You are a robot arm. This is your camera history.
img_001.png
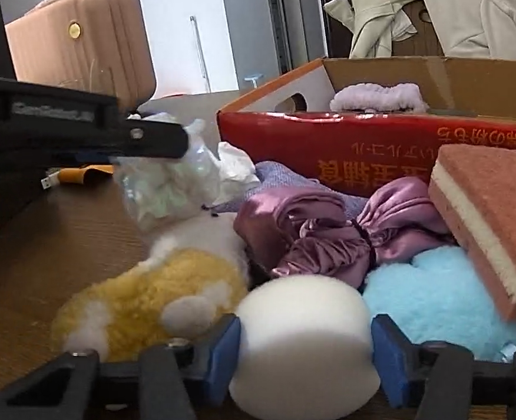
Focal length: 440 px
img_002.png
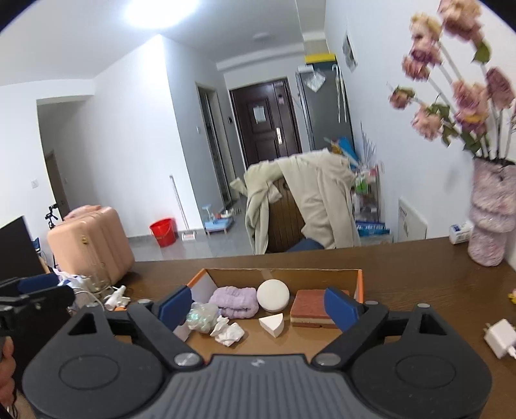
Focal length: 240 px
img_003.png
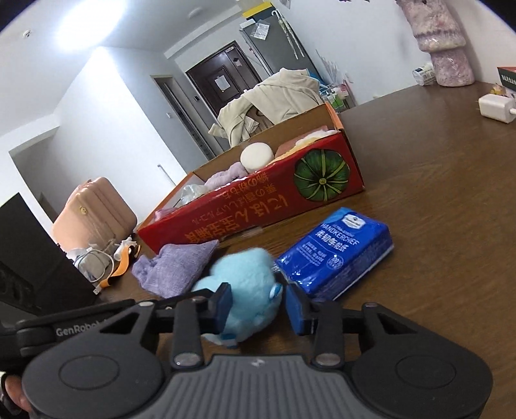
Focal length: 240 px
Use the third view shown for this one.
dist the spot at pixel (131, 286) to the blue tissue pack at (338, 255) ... 14.7 inches
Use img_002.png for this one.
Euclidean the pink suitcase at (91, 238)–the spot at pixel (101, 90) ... 128.9 inches
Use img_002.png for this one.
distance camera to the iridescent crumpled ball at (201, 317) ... 15.4 inches
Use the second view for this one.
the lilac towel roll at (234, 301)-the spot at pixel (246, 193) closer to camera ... the lilac towel roll at (234, 301)
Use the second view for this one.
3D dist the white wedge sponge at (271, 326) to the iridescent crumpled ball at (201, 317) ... 4.8 inches
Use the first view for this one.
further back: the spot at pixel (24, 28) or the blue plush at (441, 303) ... the spot at pixel (24, 28)
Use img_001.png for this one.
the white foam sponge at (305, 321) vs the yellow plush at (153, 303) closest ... the white foam sponge
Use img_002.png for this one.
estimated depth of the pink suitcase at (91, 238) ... 22.2 inches
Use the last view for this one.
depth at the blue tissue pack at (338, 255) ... 6.0 inches
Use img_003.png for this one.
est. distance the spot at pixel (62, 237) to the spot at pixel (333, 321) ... 35.9 inches
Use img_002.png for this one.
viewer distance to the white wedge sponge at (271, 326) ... 15.0 inches
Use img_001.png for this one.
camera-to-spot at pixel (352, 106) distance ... 17.7 inches
